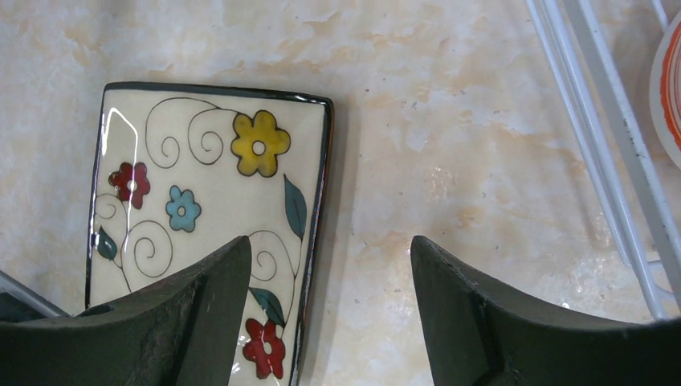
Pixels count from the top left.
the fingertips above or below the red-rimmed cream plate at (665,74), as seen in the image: below
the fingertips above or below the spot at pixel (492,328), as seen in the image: above
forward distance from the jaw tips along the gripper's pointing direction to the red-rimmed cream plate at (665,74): 5 cm
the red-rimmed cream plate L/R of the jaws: right
